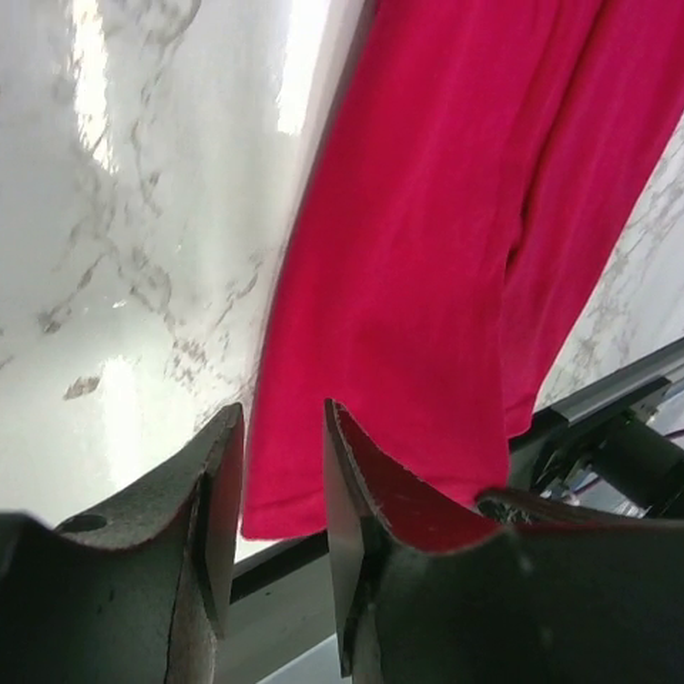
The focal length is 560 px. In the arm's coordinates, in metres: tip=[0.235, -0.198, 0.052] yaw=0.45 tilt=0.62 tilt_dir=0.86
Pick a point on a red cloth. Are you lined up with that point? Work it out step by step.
Red cloth: at (500, 134)
Spot straight below the gripper: (202, 330)
Gap right in the picture ≈ 0.123 m
Gap up in the picture ≈ 0.043 m
Picture right, in the arm's axes = (cos(yaw), sin(yaw)) = (cos(0.45), sin(0.45)) = (0.900, 0.435)
Picture up, in the arm's axes = (-sin(yaw), cos(yaw)) = (-0.435, 0.900)
Move = gap right · picture right + gap up · picture up = 0.123 · (0.900, 0.435) + 0.043 · (-0.435, 0.900) = (0.092, 0.092) m
Target = tip + move = (0.235, -0.198) + (0.092, 0.092) = (0.327, -0.106) m
Length of the move = √(0.092² + 0.092²) = 0.130 m
Lined up (within 0.02 m)? 0.130 ≥ 0.02, so no
